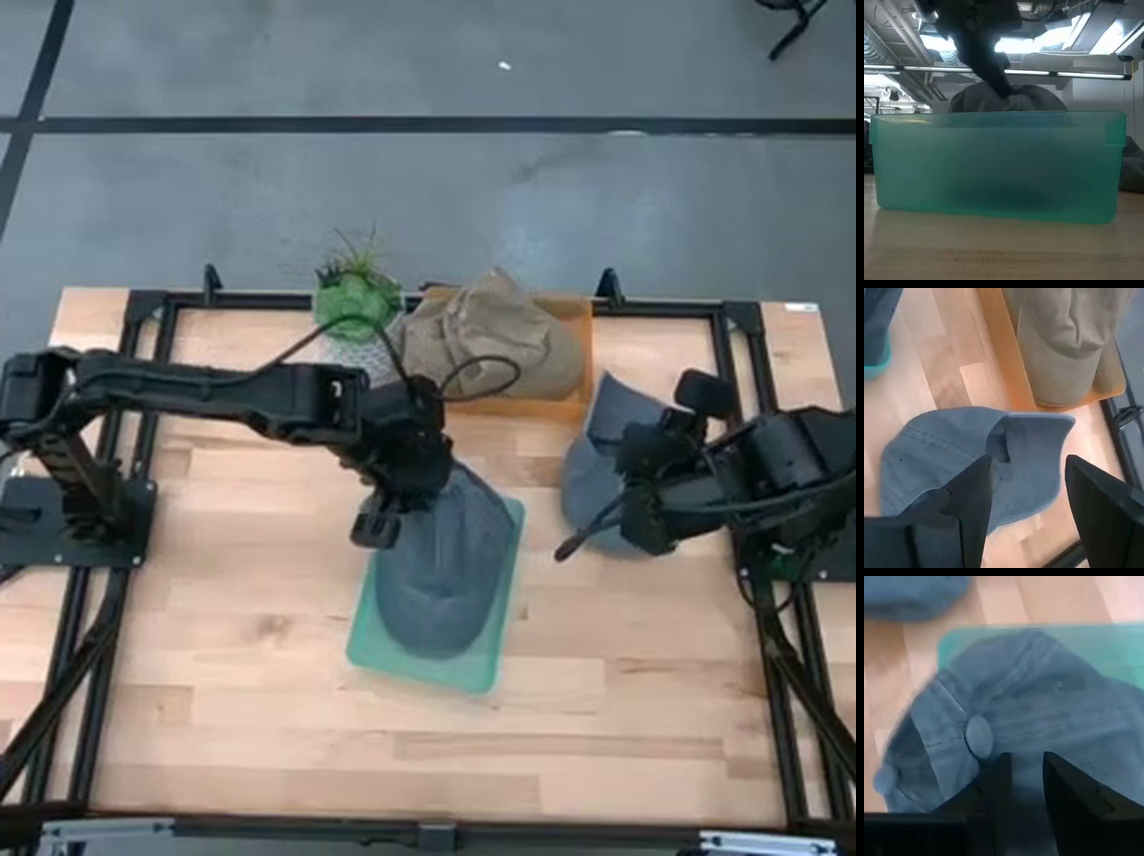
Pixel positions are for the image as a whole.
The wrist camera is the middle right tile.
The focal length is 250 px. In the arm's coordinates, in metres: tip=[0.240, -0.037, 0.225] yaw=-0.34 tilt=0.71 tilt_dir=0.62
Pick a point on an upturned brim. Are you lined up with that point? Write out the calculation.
Upturned brim: pixel (1027, 440)
Going straight down, the gripper lands at: (940, 474)
Gap right in the image ≈ 0.122 m
Gap up in the image ≈ 0.050 m
Image right, in the arm's axes = (cos(yaw), sin(yaw)) = (cos(-0.34), sin(-0.34)) = (0.943, -0.333)
Image up, in the arm's axes = (-sin(yaw), cos(yaw)) = (0.333, 0.943)
Move = gap right × image right + gap up × image up = 0.122 × (0.943, -0.333) + 0.050 × (0.333, 0.943) = (0.132, 0.007) m
New position = tip + move = (0.240, -0.037) + (0.132, 0.007) = (0.372, -0.030) m
Length of the move = √(0.132² + 0.007²) = 0.132 m
Lined up (within 0.02 m)? 0.132 ≥ 0.02, so no
